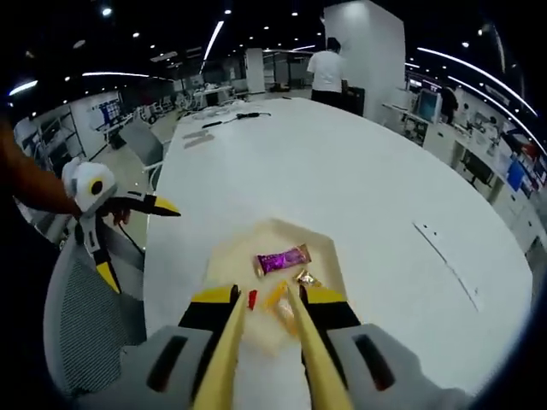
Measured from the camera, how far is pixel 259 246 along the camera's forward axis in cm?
31.4

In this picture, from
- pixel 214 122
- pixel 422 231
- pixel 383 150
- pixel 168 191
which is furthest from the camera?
pixel 214 122

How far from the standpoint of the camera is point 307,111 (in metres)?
1.067

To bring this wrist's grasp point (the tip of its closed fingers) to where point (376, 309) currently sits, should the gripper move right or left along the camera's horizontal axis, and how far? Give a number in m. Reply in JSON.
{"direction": "right", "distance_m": 0.152}

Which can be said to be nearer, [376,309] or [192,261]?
[376,309]

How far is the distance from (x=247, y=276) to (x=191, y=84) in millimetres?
6988

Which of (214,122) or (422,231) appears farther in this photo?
(214,122)

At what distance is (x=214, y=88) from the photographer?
14.867 ft

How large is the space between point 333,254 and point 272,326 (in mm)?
143

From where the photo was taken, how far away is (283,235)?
321mm

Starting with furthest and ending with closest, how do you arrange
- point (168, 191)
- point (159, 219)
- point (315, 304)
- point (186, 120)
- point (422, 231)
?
point (186, 120)
point (168, 191)
point (159, 219)
point (422, 231)
point (315, 304)

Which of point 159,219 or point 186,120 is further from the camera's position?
point 186,120

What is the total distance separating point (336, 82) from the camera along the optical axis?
1.615 meters

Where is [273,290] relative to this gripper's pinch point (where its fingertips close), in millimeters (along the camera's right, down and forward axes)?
(-7, 62, 107)

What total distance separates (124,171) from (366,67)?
437.6 cm

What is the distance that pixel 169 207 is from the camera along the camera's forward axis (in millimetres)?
262

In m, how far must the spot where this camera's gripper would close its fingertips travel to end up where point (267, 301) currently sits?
0.125

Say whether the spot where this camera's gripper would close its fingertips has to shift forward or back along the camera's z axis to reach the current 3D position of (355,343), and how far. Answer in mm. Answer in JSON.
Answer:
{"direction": "back", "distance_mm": 79}

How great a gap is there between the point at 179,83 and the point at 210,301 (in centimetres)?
721.4

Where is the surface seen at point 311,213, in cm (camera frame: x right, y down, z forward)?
(8.6, 1.3, 37.3)

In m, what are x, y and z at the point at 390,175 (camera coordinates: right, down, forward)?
(0.375, -0.101, 0.472)

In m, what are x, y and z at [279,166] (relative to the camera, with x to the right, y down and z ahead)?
(0.024, -0.119, 0.520)

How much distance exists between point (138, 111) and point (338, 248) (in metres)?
7.152

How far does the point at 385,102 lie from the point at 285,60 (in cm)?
459.4

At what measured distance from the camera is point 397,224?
1.083 feet

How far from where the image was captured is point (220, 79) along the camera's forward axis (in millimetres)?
4988

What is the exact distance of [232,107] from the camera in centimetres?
123.2
